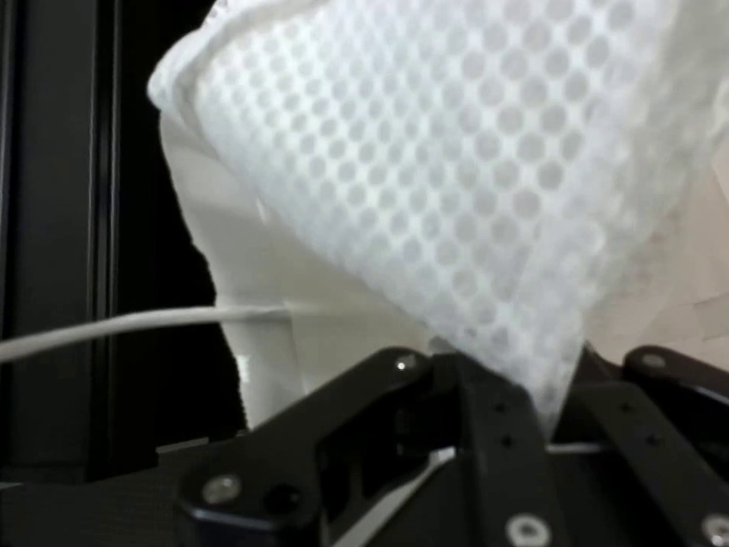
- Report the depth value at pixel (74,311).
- 34.5 in
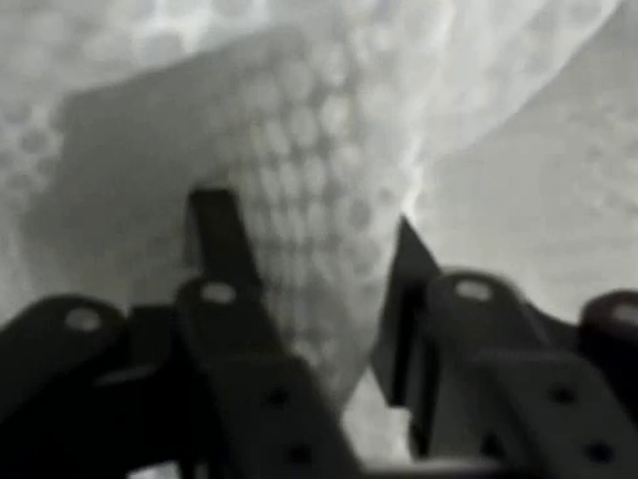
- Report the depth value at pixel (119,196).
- 6.2 in
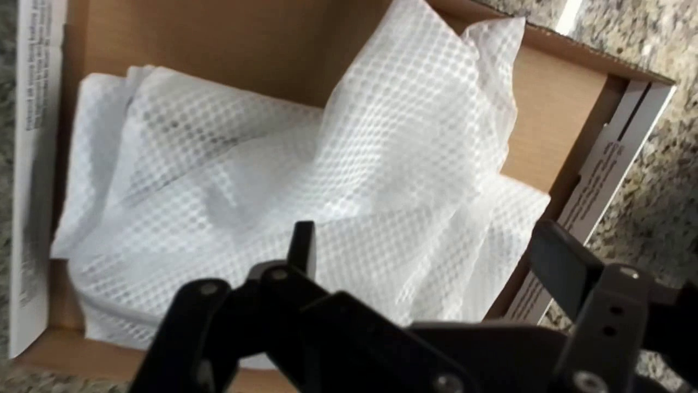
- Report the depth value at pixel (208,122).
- 9.1 in
